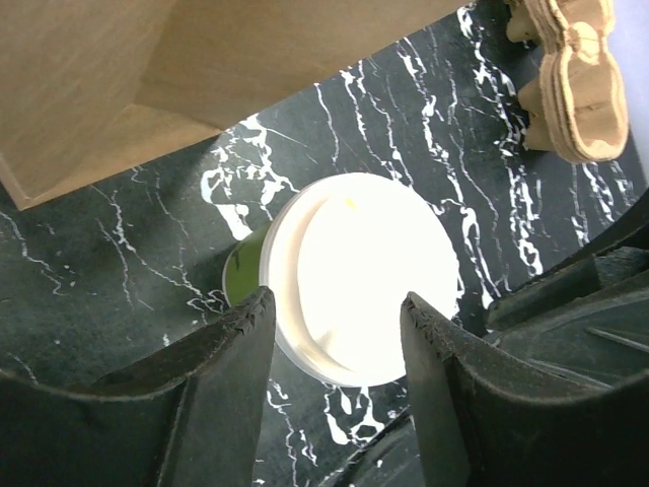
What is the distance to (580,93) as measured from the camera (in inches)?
16.60

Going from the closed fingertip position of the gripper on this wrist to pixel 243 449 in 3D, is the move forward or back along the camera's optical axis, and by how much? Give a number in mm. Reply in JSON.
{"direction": "back", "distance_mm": 45}

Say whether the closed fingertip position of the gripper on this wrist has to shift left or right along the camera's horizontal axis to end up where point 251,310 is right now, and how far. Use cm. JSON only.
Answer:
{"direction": "left", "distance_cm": 2.4}

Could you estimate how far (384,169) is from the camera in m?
0.34

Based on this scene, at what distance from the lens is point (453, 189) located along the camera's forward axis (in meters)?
0.37

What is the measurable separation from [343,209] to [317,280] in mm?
30

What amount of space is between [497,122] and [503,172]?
0.05 m

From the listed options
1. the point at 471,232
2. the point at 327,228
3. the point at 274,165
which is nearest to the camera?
the point at 327,228

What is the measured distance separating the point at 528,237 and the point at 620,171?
21.1 cm

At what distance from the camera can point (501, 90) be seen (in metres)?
0.42

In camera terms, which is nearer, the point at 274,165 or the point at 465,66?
the point at 274,165

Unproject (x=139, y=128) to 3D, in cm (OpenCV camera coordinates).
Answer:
(-8.7, -5.4, 21.0)

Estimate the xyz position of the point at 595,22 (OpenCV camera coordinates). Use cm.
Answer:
(26.1, -21.2, 40.7)

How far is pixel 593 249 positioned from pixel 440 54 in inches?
9.85

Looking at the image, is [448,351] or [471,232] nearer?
[448,351]

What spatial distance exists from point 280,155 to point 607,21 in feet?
1.19

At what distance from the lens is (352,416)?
1.004 feet

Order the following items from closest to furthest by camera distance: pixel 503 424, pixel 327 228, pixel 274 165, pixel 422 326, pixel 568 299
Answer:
pixel 503 424 < pixel 422 326 < pixel 327 228 < pixel 568 299 < pixel 274 165

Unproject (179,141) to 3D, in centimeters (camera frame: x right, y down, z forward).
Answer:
(-8.0, -5.7, 24.8)

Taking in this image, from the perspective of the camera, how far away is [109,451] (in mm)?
51

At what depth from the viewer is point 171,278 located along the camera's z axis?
0.25m

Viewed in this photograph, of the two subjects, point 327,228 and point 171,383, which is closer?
point 171,383

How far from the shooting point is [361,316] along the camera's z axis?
6.56 inches

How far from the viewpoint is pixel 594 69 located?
1.345 feet

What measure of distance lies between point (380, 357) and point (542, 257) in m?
0.33

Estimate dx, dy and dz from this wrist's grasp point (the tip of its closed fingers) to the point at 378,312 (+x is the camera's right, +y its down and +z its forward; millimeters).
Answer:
(17, 8, 21)

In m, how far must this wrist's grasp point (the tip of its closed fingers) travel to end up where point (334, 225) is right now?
0.03
